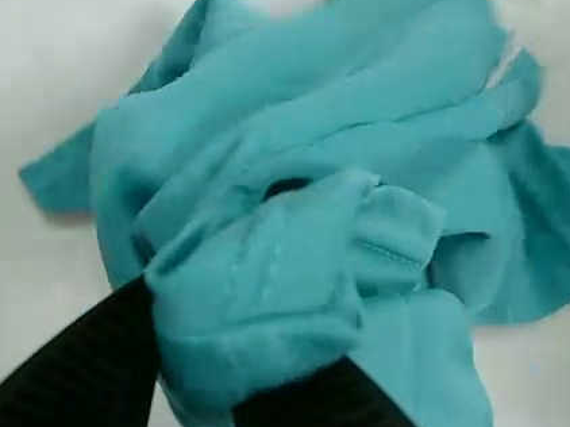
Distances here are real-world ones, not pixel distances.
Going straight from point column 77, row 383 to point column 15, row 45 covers 0.214 m.
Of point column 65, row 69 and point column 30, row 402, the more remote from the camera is point column 65, row 69.
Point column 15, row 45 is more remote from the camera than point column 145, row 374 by 0.155 m.
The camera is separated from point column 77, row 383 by 0.094 m.
